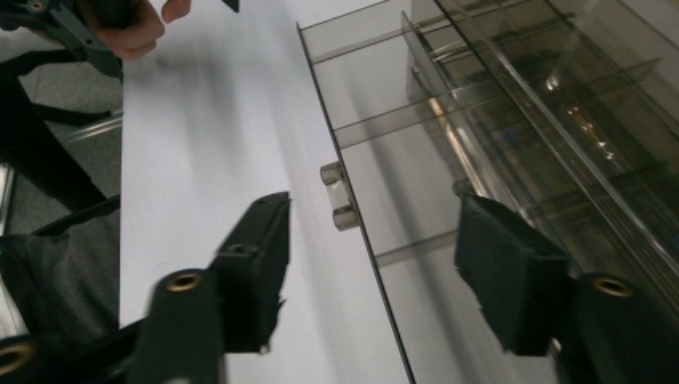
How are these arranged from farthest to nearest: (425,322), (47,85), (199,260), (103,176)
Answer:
(47,85)
(103,176)
(199,260)
(425,322)

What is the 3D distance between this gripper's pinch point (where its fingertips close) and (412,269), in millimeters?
132

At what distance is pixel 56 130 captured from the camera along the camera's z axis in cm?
121.2

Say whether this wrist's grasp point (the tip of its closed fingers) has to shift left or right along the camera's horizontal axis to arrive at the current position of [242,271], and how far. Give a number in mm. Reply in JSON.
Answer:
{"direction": "left", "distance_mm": 28}

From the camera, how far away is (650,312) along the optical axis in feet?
0.197

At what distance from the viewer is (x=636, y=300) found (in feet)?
0.207

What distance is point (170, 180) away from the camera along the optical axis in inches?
11.48

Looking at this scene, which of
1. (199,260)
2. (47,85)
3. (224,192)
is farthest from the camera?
(47,85)

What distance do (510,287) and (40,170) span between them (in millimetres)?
573

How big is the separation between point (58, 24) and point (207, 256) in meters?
0.169

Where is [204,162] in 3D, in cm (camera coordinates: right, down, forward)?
(-11.5, -2.5, 29.6)

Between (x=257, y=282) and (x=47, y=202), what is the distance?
145.9 centimetres

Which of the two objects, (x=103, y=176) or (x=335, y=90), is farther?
(x=103, y=176)

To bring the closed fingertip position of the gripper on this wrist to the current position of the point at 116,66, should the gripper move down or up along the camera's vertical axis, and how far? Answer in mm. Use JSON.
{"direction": "up", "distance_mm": 82}

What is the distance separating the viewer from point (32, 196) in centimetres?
118.2

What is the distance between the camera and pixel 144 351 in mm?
50

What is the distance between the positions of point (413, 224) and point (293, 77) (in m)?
0.183

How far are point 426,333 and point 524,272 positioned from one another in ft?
0.516

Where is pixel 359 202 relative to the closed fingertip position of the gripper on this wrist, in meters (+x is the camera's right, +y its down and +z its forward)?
(0.006, 0.001, 0.147)

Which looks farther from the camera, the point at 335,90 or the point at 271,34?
the point at 271,34

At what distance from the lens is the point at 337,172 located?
17.3cm

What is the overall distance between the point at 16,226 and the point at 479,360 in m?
1.471

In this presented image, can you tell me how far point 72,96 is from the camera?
4.601 feet

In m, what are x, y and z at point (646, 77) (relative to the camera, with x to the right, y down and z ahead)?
(0.198, -0.074, 0.223)

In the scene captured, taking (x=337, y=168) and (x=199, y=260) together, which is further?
(x=199, y=260)

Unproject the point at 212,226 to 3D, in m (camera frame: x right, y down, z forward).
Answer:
(-0.097, 0.027, 0.266)

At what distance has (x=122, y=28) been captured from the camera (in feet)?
0.950
